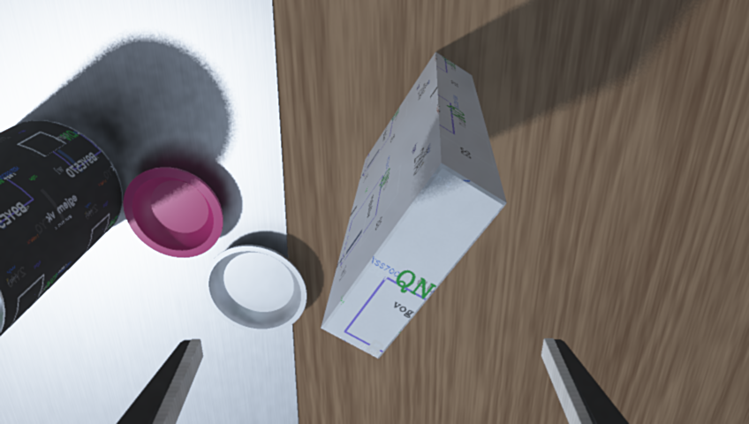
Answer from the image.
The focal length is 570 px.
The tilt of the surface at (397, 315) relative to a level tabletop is 0 deg.
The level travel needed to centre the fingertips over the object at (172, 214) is 13.4 centimeters.
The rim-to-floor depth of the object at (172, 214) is 0.9 centimeters.
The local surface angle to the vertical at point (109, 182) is 0 deg.
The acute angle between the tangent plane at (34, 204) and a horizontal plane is 90 deg.
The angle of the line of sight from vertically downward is 27 deg.
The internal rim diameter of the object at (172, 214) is 4.5 centimeters.
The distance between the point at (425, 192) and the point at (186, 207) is 20.6 centimeters.
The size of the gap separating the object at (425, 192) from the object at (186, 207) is 8.1 centimeters.
